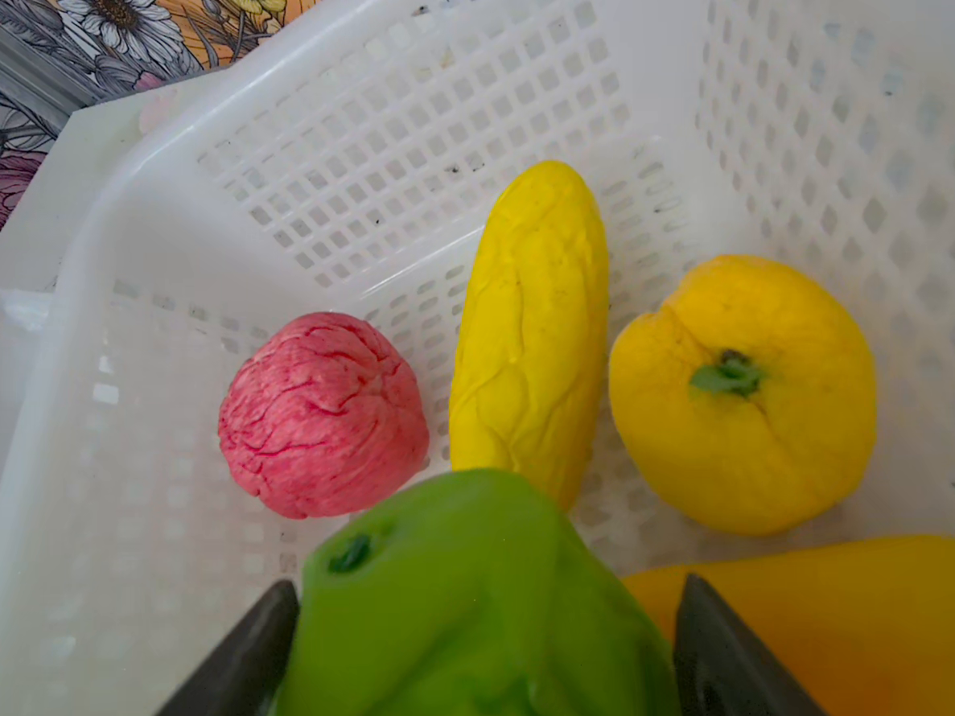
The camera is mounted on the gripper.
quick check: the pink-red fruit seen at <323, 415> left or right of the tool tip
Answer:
left
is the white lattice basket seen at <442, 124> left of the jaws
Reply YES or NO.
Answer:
YES.
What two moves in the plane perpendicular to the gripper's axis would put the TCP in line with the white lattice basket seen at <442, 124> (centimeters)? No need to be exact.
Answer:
left by 2, up by 5
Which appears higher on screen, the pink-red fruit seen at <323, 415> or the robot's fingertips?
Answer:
The pink-red fruit seen at <323, 415>.
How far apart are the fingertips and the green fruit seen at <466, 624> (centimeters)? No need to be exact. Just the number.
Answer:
3
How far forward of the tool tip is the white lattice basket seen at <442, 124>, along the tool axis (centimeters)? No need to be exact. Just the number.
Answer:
18
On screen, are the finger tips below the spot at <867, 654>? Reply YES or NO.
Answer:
NO.
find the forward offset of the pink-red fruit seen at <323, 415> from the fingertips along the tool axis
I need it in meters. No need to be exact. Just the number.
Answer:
0.08
